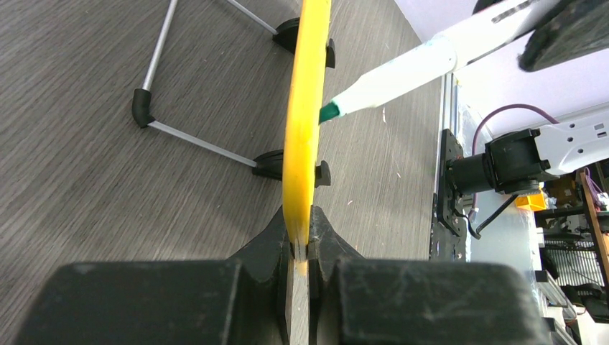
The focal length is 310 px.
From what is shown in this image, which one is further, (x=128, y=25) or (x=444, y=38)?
(x=128, y=25)

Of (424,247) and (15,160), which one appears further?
(424,247)

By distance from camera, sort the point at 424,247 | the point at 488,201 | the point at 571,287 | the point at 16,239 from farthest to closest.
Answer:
the point at 571,287, the point at 488,201, the point at 424,247, the point at 16,239

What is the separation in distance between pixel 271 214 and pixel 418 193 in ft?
0.91

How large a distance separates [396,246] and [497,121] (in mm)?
599

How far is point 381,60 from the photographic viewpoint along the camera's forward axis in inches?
19.00

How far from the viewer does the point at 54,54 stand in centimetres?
18.3

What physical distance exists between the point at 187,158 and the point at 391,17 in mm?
492

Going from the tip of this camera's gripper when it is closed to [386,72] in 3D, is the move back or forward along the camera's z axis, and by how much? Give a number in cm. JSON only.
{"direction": "back", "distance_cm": 8.1}

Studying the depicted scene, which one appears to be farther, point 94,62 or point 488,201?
point 488,201

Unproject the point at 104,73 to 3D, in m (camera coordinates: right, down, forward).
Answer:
(-0.130, -0.066, 0.200)

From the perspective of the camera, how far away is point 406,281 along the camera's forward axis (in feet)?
0.11

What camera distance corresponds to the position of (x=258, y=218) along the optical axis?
10.05 inches

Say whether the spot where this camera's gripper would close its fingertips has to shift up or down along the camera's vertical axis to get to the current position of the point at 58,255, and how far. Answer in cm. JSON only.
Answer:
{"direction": "down", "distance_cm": 2.5}

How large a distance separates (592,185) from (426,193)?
9.458 feet

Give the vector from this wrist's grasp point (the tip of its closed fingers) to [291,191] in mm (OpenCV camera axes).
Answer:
(0, -14, -88)

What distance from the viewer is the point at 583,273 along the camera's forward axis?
3002 millimetres

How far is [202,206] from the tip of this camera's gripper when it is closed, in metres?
0.10

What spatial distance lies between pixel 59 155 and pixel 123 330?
189 mm

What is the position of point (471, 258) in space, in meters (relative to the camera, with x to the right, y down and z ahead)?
(0.289, 0.145, 0.532)

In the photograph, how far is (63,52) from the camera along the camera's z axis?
7.37 inches

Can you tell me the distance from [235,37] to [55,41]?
0.14m

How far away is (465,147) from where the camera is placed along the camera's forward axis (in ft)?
2.12

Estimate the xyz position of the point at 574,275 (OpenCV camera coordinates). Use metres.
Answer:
(2.694, 1.005, 3.054)

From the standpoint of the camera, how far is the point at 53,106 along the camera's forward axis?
6.98 inches

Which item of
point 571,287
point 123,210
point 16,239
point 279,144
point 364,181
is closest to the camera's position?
point 16,239

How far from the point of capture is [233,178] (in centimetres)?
24.8
